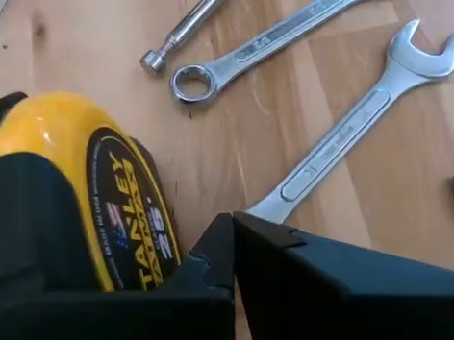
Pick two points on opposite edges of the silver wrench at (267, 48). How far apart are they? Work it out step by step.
Actual span ≈ 8.2 cm
Endpoints: (174, 95), (330, 18)
Span in the image = √((330 - 174)² + (95 - 18)²) = 174 px
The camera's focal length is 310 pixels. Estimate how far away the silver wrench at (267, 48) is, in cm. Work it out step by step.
Distance from the camera = focal length · actual span / span in the image = 310 · 8.2 / 174 = 14.6 cm
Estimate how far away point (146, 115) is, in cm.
13.8
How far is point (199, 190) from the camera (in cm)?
12.8
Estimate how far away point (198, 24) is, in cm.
14.5
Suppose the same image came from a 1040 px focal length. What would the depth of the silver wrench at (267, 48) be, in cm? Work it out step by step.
Distance from the camera = focal length · actual span / span in the image = 1040 · 8.2 / 174 = 49.0 cm
